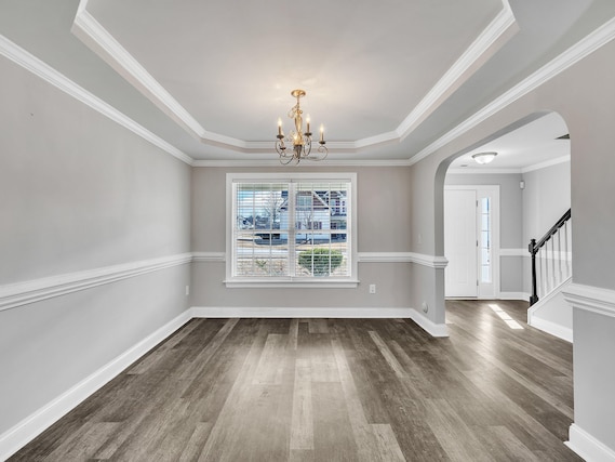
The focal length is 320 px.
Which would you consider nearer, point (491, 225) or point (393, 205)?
point (393, 205)

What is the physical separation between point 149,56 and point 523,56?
2.47 m

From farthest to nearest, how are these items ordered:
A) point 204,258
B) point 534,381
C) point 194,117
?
point 204,258, point 194,117, point 534,381

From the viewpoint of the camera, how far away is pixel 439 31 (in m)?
1.99

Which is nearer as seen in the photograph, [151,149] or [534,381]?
[534,381]

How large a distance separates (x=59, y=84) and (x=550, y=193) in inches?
262

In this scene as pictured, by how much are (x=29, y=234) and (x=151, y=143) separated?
186cm

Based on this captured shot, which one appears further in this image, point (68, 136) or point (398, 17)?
point (68, 136)

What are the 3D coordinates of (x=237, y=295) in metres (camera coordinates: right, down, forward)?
(-1.06, 0.98, 4.77)

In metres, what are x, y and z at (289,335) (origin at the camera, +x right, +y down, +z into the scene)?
(-0.23, 1.30, 3.94)

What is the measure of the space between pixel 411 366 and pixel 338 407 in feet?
3.49

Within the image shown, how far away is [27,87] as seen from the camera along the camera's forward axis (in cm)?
197

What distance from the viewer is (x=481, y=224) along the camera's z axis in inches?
238

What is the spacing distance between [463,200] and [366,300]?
2.86 meters

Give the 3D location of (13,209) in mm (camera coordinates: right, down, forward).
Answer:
(-1757, -128, 1868)

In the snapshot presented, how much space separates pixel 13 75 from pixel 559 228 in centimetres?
593

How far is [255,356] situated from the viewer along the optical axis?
3.30 m

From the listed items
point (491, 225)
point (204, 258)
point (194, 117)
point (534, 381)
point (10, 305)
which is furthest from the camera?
point (491, 225)

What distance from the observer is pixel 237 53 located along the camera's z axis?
2.20 metres

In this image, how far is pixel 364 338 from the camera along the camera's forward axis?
388 centimetres

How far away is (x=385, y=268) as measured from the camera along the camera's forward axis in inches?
189

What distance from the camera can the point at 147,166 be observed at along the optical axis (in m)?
3.45

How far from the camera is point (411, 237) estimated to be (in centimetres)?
480
